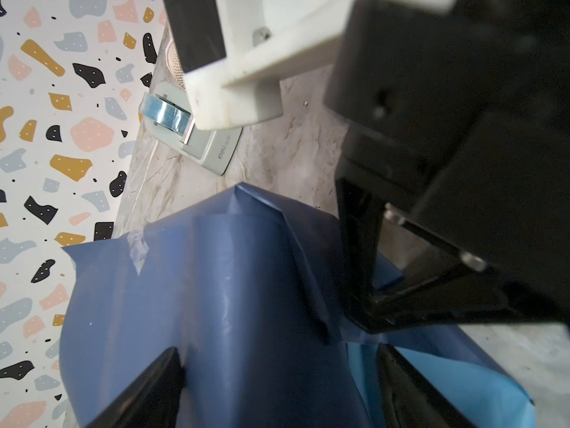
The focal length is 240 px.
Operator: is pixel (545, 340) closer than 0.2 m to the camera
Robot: Yes
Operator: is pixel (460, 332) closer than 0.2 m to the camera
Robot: Yes
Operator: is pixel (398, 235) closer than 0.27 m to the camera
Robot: Yes
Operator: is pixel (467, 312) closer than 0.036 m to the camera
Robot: No
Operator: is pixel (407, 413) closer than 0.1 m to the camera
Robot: Yes
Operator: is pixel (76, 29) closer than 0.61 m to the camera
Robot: Yes
